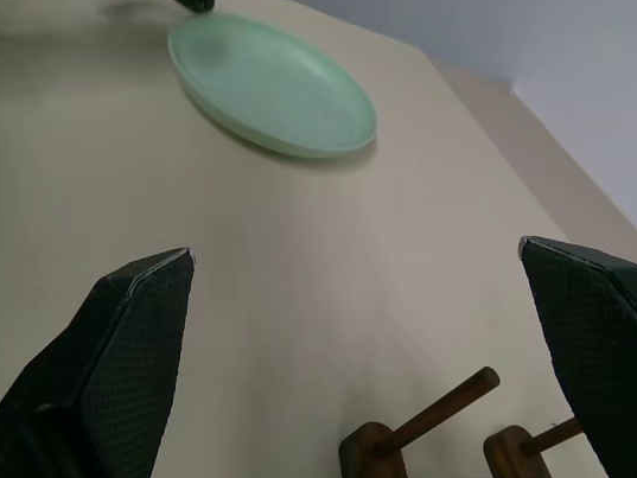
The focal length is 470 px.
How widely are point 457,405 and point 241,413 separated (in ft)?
0.311

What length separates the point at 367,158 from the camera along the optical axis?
412 mm

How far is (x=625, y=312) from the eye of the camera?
0.069 metres

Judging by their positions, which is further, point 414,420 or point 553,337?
point 414,420

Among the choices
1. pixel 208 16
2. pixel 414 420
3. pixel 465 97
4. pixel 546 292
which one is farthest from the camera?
pixel 465 97

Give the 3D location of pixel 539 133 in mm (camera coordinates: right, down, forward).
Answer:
(320, -153, 677)

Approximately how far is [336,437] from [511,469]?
9.6 centimetres

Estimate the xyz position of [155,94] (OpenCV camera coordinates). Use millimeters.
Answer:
(-119, -106, 338)

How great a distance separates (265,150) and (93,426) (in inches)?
12.07

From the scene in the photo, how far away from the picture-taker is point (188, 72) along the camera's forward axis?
0.371 metres

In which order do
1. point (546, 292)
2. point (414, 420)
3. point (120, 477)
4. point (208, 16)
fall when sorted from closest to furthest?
point (120, 477)
point (546, 292)
point (414, 420)
point (208, 16)

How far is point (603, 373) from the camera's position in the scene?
75mm

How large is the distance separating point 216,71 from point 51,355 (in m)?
0.368

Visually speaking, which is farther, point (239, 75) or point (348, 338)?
point (239, 75)

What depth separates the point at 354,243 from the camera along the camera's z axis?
1.073ft

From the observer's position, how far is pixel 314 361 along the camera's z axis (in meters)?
0.249

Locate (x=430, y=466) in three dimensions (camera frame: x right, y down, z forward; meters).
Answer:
(0.056, 0.115, 0.237)

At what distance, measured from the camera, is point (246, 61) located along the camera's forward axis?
0.431 meters

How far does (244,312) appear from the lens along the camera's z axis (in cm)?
25.0

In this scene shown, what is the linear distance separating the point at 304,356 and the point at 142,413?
17.9 centimetres

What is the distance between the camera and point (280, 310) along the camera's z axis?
0.261 m

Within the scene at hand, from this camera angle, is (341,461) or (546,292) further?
(341,461)
